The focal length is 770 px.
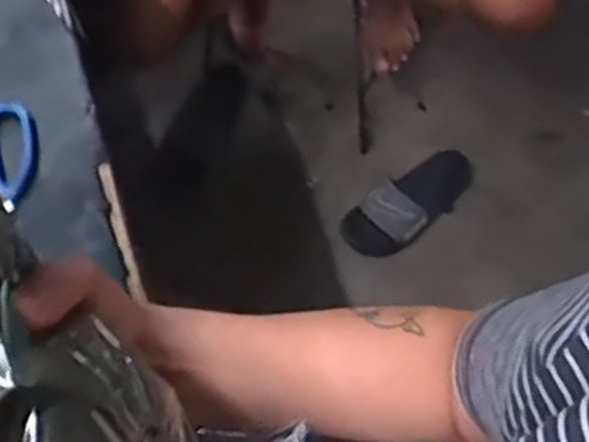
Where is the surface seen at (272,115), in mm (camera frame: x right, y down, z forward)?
(-41, -196, 1438)

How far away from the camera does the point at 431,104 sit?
1.484 m

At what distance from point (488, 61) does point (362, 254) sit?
0.444m

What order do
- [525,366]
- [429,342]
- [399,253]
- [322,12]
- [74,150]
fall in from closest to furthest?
[525,366], [429,342], [74,150], [399,253], [322,12]

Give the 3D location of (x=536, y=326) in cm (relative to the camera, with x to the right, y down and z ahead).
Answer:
(9.8, 4.3, 31.0)

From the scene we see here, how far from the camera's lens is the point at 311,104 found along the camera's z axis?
142.6 cm

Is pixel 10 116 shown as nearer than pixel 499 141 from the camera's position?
Yes

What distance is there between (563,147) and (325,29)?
0.582 metres

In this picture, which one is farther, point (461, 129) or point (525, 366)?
point (461, 129)

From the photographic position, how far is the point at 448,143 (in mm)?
1531

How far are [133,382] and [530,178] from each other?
1.308 m

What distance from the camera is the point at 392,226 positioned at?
4.461ft

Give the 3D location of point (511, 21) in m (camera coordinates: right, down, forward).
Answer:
(0.308, -0.283, 1.089)

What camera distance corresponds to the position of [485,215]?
1.411 meters

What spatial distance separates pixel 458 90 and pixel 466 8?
16.52 inches

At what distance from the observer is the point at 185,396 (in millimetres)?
394

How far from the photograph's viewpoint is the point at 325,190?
1415mm

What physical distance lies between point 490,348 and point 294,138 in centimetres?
109.0

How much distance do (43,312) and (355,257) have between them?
108.8 cm

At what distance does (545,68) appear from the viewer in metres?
1.505

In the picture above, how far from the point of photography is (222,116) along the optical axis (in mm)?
1347

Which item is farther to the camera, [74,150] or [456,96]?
[456,96]

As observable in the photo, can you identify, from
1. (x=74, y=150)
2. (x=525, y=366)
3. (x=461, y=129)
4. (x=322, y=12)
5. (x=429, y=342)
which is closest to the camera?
(x=525, y=366)
